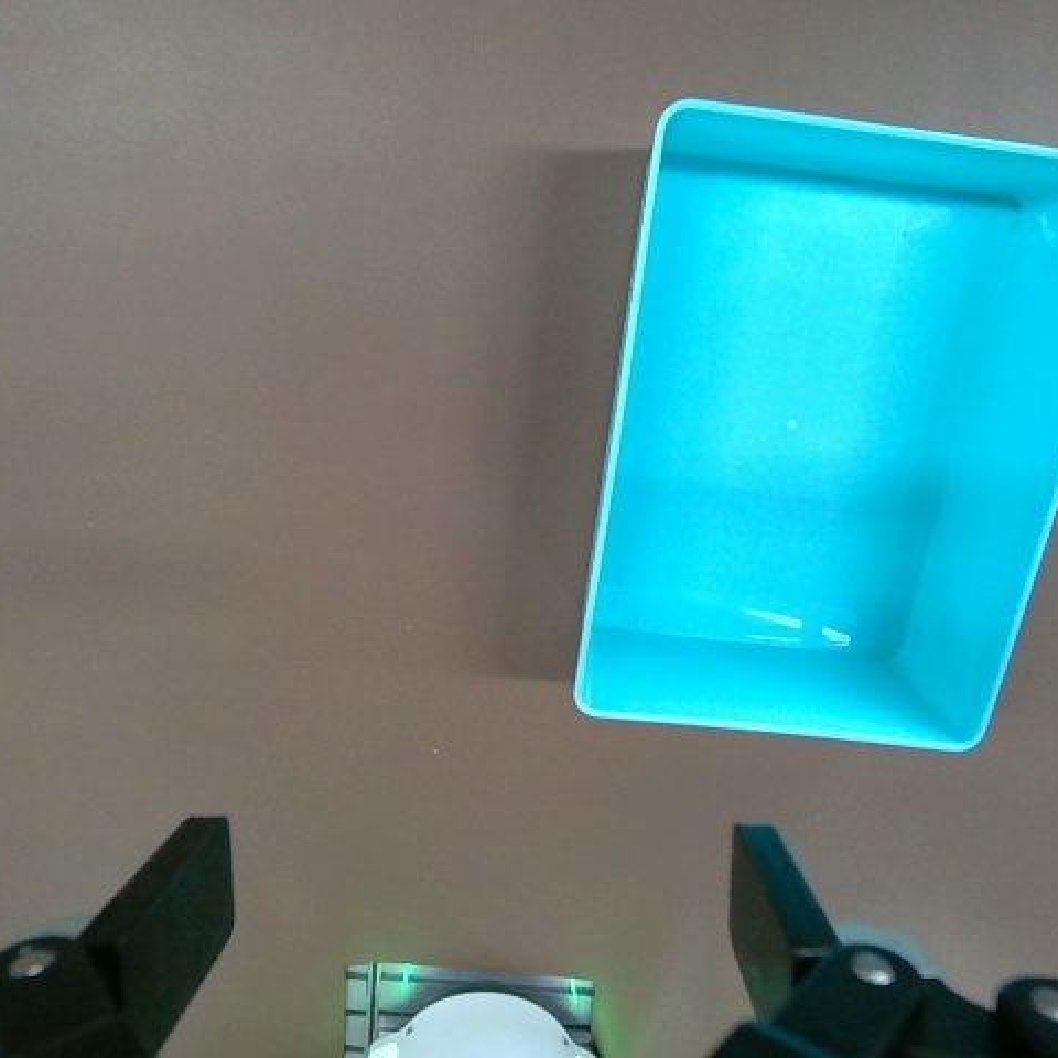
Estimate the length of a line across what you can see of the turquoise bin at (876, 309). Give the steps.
Actual size: about 31.9 cm
Edge pixels: (822, 735), (909, 128)
Size in pixels = sqrt((909 - 822)^2 + (735 - 128)^2) = 613 px
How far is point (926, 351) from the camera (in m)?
0.521
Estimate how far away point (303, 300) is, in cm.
50.9
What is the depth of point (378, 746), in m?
0.603
